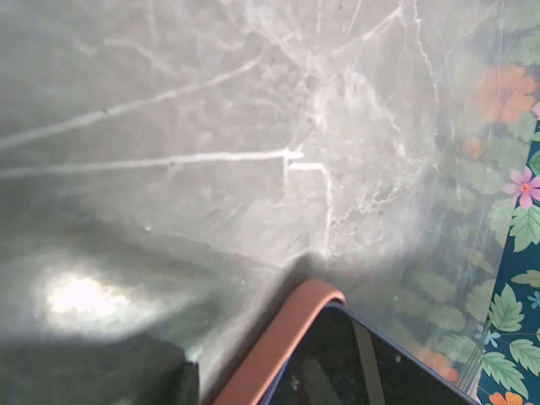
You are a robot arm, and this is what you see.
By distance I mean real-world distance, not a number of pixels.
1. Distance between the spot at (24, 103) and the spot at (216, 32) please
4.0 cm
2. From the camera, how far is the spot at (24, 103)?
5.3 cm
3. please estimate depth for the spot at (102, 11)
5.7 cm
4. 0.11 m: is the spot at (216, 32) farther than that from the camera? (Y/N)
N
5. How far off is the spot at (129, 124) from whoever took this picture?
6.7 cm
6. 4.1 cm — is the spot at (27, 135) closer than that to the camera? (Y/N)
N
